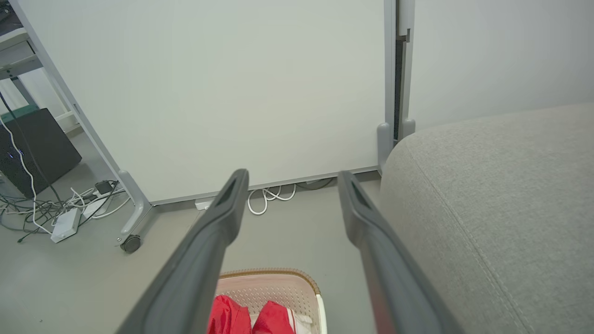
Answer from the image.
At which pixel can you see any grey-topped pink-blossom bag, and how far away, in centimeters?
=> The camera can't see the grey-topped pink-blossom bag from here.
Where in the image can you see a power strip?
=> <67, 223>
